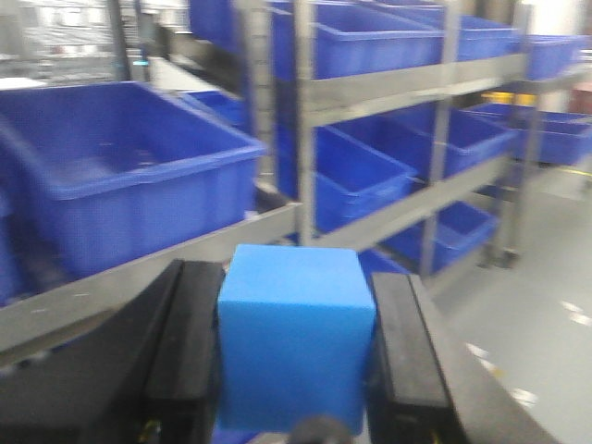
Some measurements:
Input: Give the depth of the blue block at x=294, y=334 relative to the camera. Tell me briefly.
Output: Looks like 98 millimetres.
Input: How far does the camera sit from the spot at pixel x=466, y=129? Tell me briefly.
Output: Roughly 1922 millimetres from the viewpoint.
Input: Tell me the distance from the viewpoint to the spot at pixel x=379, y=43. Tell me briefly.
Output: 1101 millimetres, roughly.
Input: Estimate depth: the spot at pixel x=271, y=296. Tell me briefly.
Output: Close to 98 millimetres.
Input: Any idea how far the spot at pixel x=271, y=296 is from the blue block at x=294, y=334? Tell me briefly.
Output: I get 9 millimetres.
